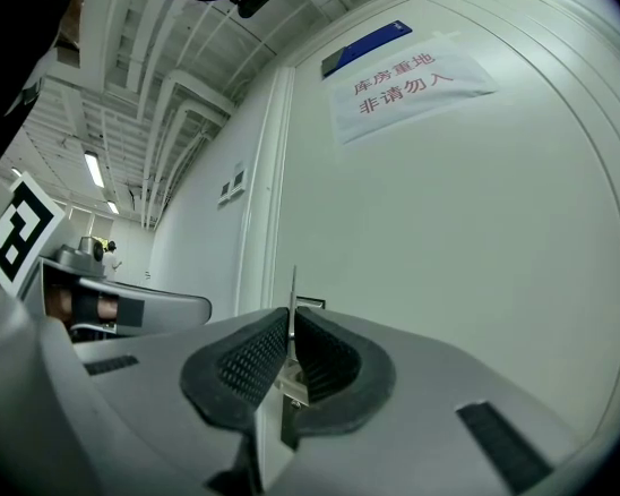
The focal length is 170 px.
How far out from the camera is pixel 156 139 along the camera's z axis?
1.004m

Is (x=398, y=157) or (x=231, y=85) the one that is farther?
(x=231, y=85)

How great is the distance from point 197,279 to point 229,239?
1.060ft

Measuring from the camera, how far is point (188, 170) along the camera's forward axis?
1626 millimetres

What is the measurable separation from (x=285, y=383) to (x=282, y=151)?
0.524 m

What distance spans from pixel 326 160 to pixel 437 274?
0.272 m

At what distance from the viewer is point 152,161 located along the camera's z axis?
1298mm

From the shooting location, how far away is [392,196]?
0.742 ft

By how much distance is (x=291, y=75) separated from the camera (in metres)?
0.485

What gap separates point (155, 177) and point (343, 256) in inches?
99.45

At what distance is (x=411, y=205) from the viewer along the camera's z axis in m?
0.208

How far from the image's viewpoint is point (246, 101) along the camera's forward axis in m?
0.796

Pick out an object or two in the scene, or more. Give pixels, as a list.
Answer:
- key [293, 294]

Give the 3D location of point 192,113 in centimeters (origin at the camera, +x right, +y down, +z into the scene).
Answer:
(-88.0, -99.8, 88.0)

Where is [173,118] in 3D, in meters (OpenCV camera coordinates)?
(-1.077, -1.005, 0.874)

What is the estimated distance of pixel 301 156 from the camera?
363mm

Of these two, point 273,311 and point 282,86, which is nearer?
point 273,311

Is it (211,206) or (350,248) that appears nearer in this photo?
(350,248)
